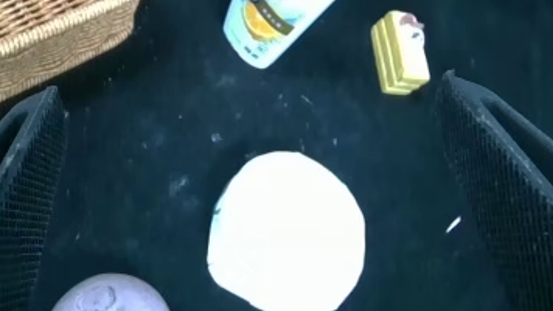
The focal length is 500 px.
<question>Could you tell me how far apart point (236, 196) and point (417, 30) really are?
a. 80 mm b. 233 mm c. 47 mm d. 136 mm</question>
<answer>b</answer>
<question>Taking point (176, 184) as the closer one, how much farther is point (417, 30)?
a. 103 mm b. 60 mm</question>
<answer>a</answer>
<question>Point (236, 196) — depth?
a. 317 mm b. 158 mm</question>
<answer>a</answer>
